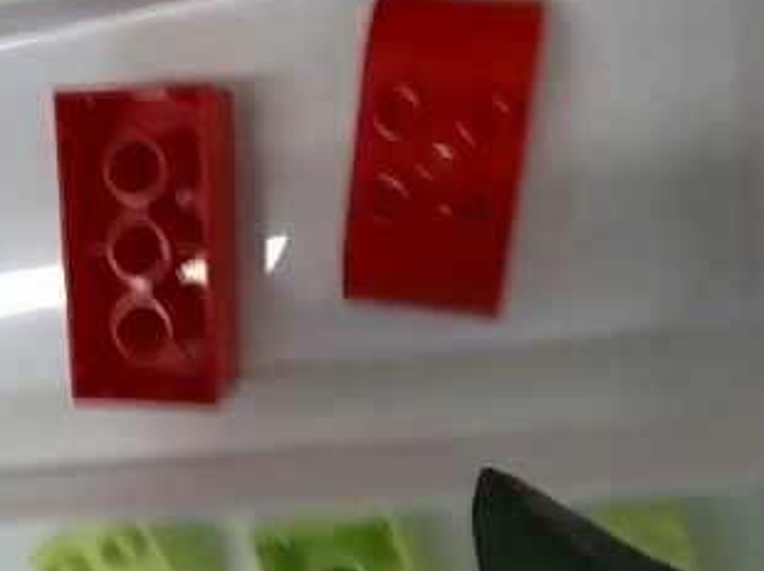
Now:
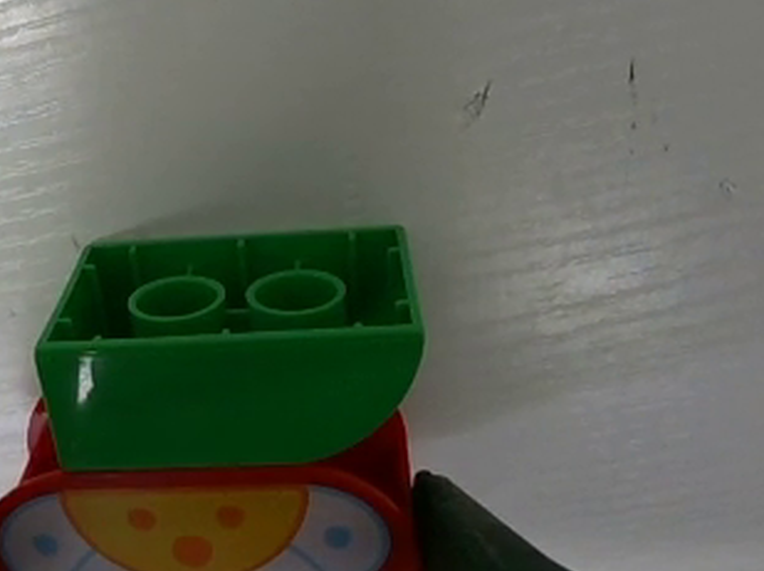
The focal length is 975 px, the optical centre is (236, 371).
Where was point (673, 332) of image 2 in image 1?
out of view
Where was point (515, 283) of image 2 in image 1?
out of view
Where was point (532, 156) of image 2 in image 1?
out of view
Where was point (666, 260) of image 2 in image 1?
out of view
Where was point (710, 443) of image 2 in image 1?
out of view
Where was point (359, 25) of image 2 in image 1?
out of view
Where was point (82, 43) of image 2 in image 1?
out of view
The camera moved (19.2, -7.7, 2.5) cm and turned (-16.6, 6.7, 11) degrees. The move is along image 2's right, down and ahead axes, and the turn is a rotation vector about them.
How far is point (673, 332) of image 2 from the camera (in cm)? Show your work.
Same point in image 1: out of view, so can't triangulate
Depth ≈ 14.7 cm
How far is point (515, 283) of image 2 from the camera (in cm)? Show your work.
Same point in image 1: out of view, so can't triangulate
Depth ≈ 14.5 cm
